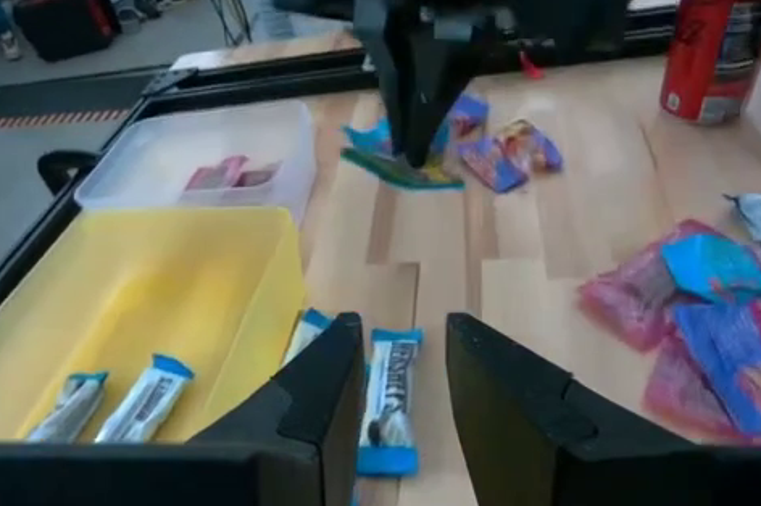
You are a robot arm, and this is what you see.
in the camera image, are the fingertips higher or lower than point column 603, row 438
higher
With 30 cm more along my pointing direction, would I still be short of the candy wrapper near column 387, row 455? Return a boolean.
false
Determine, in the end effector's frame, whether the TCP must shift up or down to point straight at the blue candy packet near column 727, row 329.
down
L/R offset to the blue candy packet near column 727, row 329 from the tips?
right by 190 mm
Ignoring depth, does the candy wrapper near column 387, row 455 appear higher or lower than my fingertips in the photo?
lower
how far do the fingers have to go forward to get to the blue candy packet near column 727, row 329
152 mm
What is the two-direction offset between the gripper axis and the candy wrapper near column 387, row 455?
right by 5 mm, down by 143 mm
